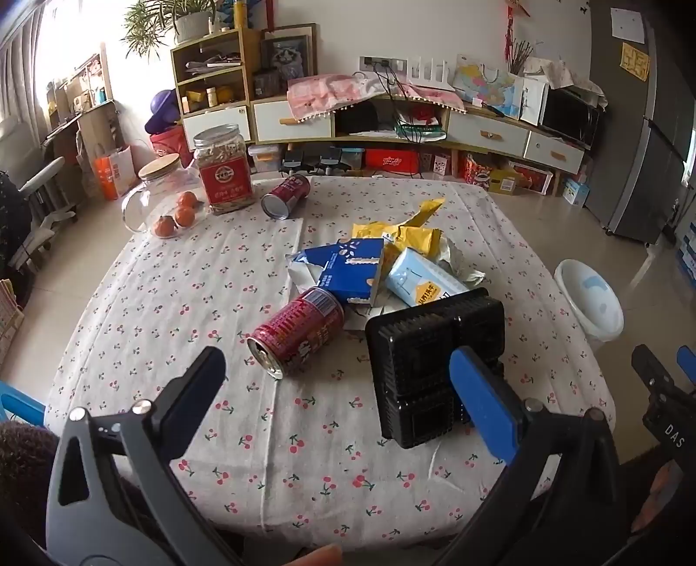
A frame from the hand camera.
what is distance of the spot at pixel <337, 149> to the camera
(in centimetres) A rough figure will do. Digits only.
121
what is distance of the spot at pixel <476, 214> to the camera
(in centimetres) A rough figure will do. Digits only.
44
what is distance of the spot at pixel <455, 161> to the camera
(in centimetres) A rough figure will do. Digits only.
122
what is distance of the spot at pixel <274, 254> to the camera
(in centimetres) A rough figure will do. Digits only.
37
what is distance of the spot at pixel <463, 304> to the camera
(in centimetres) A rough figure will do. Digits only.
19
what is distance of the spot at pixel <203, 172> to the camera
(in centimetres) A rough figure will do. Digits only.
39
